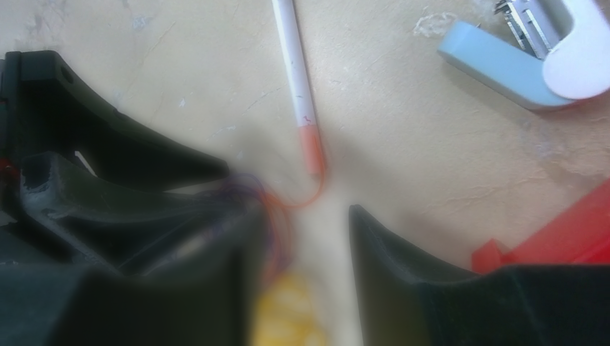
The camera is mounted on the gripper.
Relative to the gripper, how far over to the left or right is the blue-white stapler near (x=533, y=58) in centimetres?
9.6 right

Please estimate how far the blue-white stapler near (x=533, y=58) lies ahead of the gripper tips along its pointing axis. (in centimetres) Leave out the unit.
4.0

